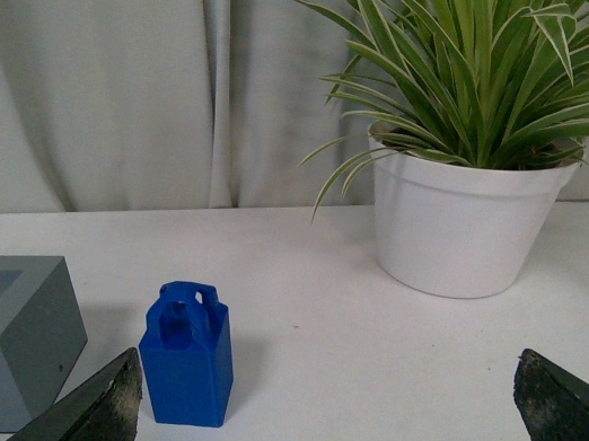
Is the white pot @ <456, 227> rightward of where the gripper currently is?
yes

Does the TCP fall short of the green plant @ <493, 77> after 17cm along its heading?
yes

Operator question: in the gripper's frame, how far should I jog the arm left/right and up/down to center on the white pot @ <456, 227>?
right by 133mm and down by 92mm

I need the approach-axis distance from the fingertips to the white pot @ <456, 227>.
255mm

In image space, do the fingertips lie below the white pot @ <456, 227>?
yes

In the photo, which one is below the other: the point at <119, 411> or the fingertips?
the point at <119, 411>

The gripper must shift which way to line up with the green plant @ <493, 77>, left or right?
right

